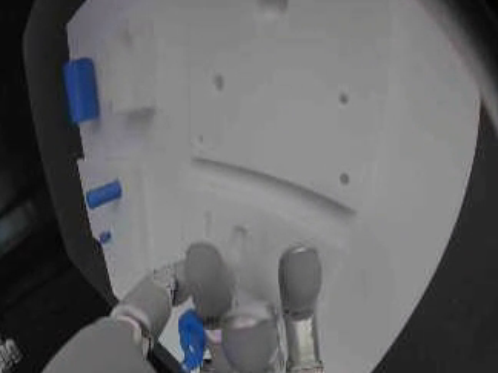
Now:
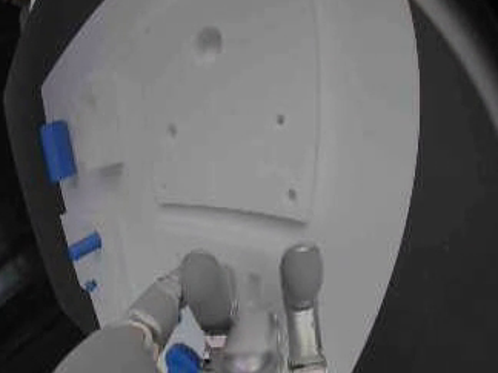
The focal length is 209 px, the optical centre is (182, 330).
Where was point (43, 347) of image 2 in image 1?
[49, 295]
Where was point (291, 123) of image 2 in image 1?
[353, 104]
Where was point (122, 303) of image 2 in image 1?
[137, 261]
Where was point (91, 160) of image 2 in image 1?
[119, 102]
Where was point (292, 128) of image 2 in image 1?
[354, 109]
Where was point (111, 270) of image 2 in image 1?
[130, 223]
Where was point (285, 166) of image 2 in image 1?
[342, 148]
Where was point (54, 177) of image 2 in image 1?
[74, 118]
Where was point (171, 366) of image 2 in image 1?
[184, 331]
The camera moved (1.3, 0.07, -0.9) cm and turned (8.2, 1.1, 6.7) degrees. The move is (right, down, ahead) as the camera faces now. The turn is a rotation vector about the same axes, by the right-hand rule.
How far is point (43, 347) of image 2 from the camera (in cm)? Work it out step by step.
Same point in image 1: (49, 295)
Lens distortion: too large to triangulate
Depth: about 118.3 cm
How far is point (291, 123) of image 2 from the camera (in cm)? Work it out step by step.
Same point in image 1: (353, 104)
Lens distortion: too large to triangulate
Depth: about 7.2 cm
